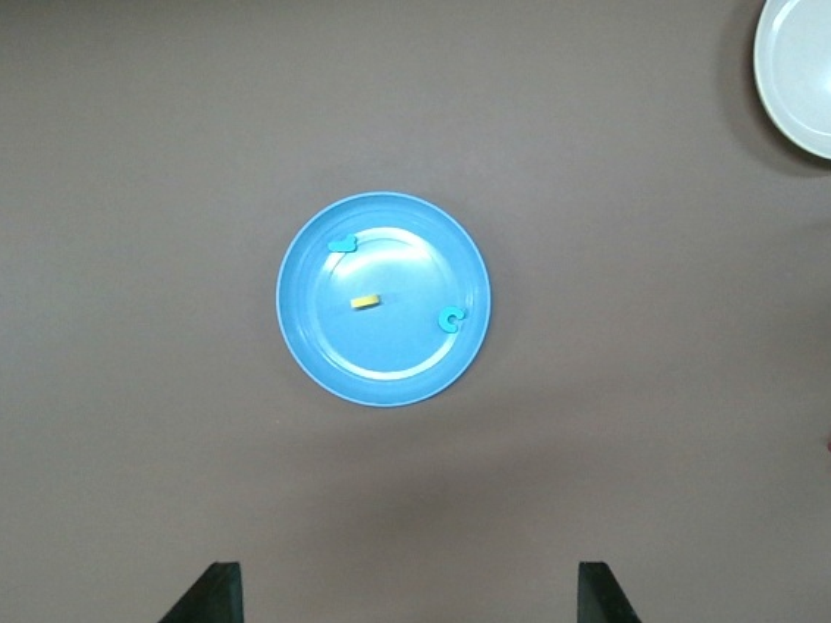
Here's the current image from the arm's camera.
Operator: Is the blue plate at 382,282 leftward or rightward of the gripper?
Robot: left
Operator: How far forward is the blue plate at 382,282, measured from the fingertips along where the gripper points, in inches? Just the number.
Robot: 15
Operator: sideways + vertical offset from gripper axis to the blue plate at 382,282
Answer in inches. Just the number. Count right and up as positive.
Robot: -2, 4
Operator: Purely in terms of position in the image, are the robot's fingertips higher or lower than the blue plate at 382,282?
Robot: lower
